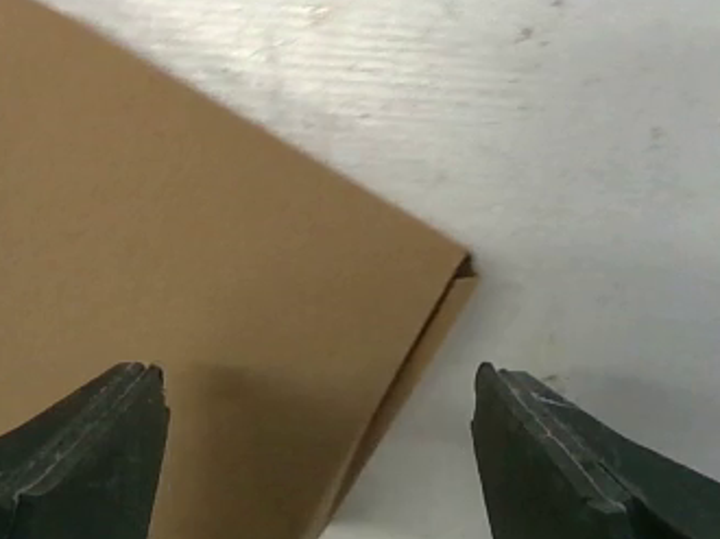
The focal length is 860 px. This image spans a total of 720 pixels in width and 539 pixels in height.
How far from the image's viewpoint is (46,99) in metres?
0.18

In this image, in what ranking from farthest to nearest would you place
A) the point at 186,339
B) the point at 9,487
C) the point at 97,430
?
the point at 186,339, the point at 97,430, the point at 9,487

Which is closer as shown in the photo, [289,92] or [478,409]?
[478,409]

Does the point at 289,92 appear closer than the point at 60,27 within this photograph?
No

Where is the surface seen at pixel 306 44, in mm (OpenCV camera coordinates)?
(-13, -55, 210)

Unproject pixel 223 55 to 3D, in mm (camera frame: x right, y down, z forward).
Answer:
(-34, -54, 212)

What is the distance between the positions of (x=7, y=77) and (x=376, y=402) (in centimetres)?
10.8

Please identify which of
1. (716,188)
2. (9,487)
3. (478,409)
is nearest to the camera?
(9,487)

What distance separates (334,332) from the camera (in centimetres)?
18.4

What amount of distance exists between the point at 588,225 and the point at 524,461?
0.352 ft

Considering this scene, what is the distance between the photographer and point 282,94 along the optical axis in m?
0.21

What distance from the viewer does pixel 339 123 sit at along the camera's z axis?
211 mm

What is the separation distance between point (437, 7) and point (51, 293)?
0.11 m

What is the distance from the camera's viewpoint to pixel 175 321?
18.1 centimetres

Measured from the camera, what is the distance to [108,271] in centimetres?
18.1

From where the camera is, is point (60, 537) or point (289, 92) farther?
point (289, 92)

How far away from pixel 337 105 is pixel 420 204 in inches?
1.24

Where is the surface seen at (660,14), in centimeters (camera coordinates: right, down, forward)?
(7.0, -6.0, 20.1)

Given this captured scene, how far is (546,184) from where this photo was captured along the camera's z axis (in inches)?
8.16

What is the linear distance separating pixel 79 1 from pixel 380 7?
0.254ft

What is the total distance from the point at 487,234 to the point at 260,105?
0.06 meters

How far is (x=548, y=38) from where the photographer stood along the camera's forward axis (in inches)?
8.02

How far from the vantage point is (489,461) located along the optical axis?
5.33 inches
